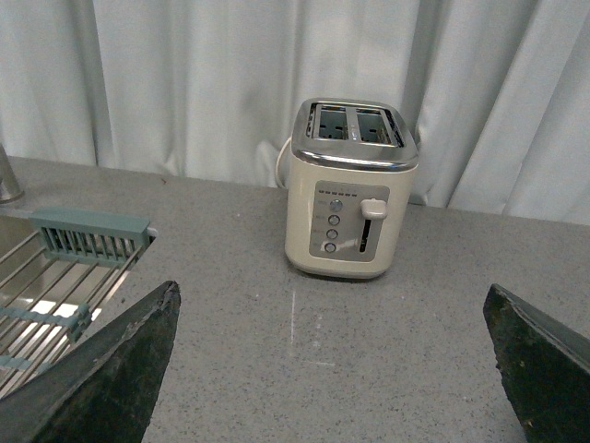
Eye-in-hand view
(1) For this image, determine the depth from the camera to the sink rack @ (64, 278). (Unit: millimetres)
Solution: About 565 millimetres.
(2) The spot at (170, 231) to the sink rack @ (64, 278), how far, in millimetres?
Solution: roughly 176 millimetres
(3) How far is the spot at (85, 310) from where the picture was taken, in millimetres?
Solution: Depth: 469 millimetres.
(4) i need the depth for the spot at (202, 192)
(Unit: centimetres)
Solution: Close to 67.9 centimetres.
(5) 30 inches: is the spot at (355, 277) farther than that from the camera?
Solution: No.
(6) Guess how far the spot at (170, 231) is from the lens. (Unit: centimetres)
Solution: Around 57.6 centimetres.
